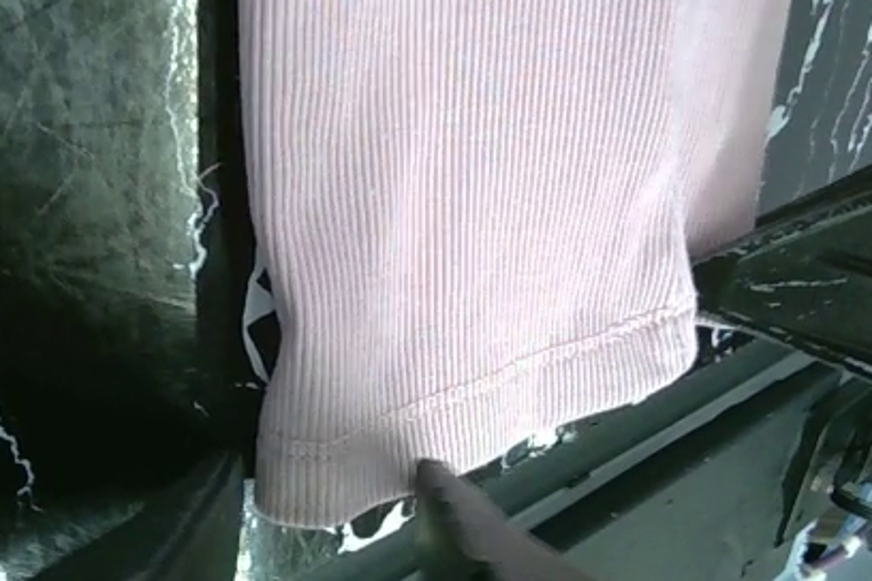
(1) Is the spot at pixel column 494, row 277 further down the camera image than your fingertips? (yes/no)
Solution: no
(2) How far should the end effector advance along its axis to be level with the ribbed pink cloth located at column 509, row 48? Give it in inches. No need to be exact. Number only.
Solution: 2
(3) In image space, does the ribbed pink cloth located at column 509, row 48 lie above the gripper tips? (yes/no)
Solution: yes
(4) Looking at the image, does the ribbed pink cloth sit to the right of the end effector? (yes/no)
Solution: yes
